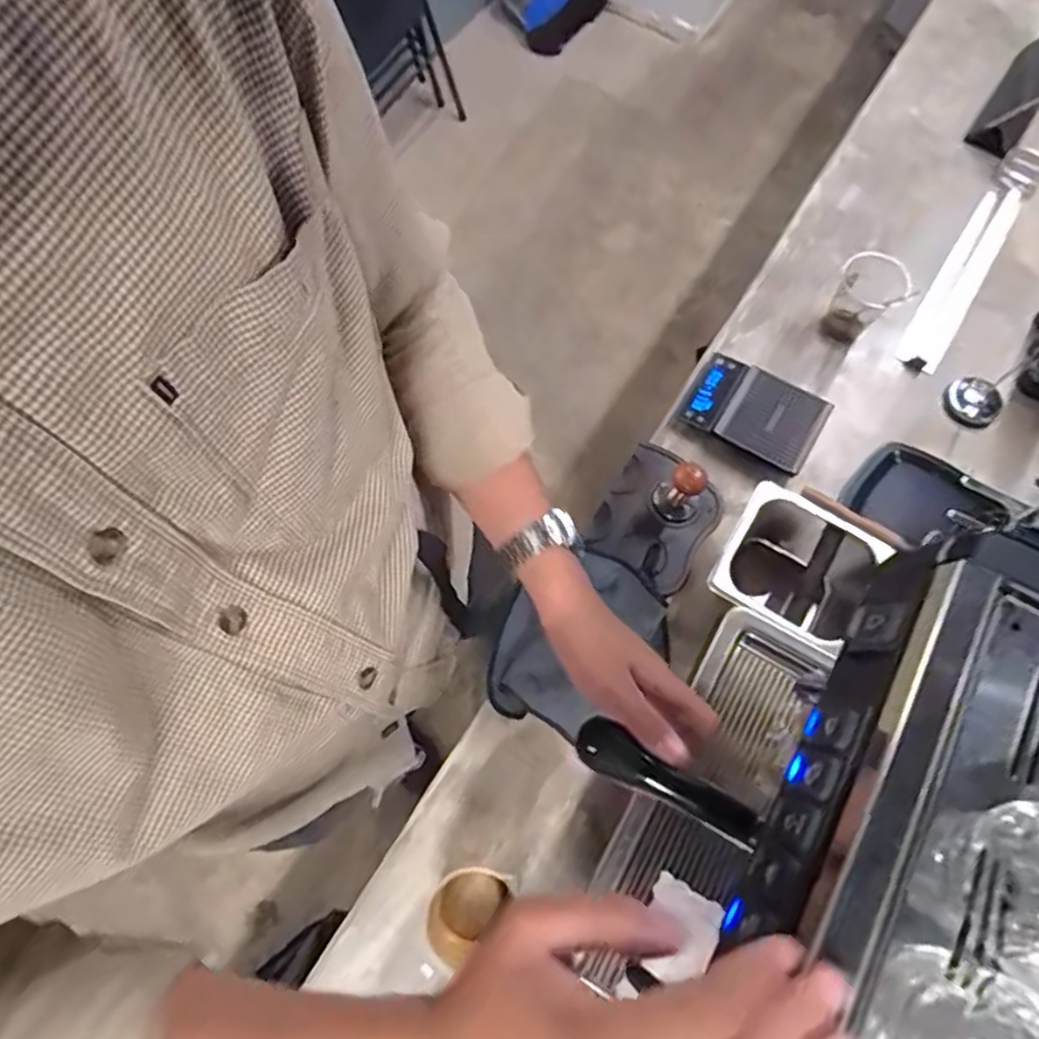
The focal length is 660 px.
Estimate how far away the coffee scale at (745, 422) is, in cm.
93.5
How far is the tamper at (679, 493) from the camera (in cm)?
86.2
